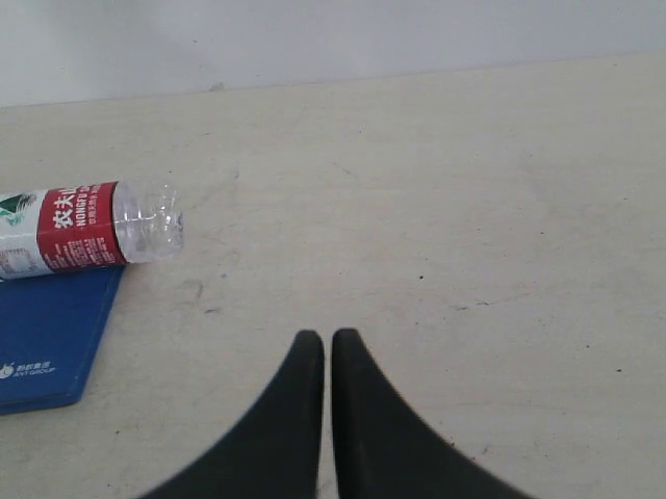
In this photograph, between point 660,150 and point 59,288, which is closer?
point 59,288

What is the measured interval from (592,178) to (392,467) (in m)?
0.428

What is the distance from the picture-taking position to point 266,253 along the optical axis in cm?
40.3

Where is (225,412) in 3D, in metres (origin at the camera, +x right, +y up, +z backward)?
(-0.061, -0.106, -0.297)

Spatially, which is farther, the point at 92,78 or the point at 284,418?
the point at 92,78

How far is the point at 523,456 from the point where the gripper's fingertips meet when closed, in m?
0.186

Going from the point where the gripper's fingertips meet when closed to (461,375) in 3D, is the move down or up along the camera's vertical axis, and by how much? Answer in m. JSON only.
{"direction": "down", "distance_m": 0.053}

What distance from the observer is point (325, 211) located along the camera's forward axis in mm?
437

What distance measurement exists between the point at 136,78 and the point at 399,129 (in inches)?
14.06

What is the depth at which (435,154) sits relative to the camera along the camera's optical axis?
0.490 meters

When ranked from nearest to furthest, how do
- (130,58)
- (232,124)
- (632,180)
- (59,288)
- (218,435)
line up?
(218,435) < (59,288) < (632,180) < (232,124) < (130,58)

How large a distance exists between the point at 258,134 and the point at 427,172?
0.199 metres

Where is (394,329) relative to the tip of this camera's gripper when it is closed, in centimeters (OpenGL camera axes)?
(4.1, -3.3, -20.9)

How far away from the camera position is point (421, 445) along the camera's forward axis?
7.1cm

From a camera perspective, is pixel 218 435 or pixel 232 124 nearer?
pixel 218 435

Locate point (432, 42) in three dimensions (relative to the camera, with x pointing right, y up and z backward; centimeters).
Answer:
(12.0, 22.2, -61.5)

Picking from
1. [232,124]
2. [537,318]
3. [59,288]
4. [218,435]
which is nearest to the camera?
[218,435]

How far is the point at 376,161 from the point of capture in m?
0.492

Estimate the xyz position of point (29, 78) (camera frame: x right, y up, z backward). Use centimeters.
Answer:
(-39.1, 19.4, -67.1)

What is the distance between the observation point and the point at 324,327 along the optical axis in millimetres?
336

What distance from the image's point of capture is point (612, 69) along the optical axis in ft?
1.935

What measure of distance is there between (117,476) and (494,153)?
39.0 cm

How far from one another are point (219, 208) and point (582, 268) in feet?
0.971

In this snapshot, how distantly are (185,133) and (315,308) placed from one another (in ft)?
1.067

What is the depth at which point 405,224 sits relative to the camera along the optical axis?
0.412 metres

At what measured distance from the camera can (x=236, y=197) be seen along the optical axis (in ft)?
1.549

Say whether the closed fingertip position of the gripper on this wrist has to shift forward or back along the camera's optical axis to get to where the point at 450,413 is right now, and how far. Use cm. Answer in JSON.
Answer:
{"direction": "forward", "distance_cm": 15.9}
